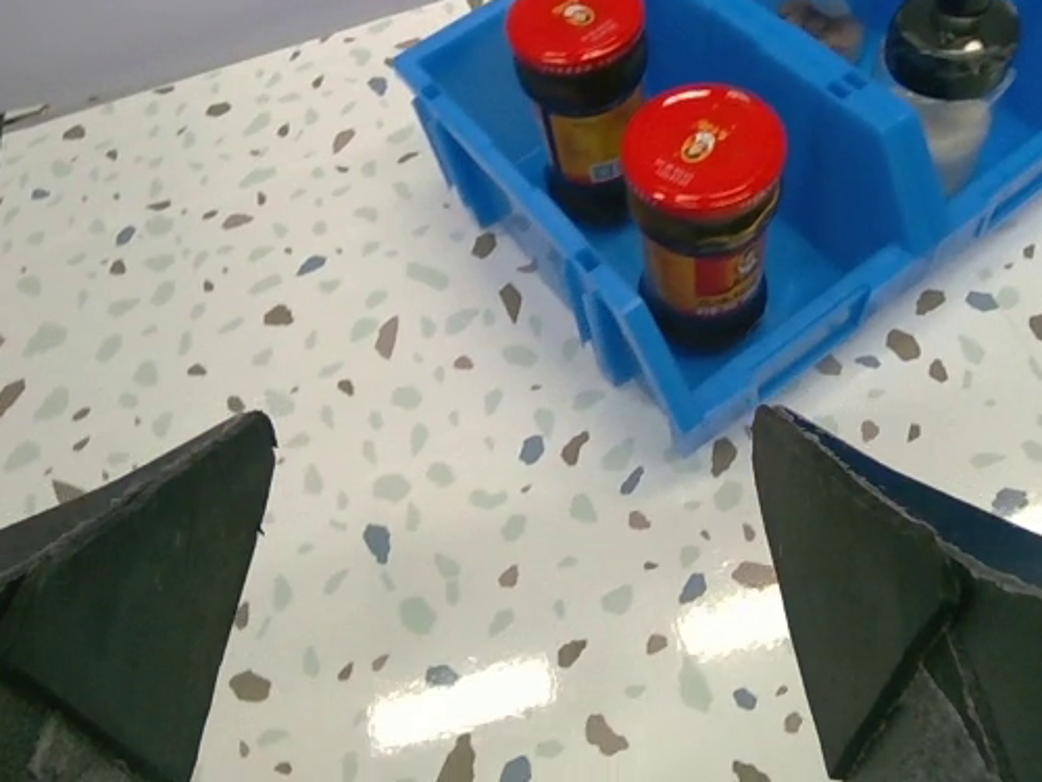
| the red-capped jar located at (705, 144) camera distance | 32.5 cm. |
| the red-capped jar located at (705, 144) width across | 5.8 cm. |
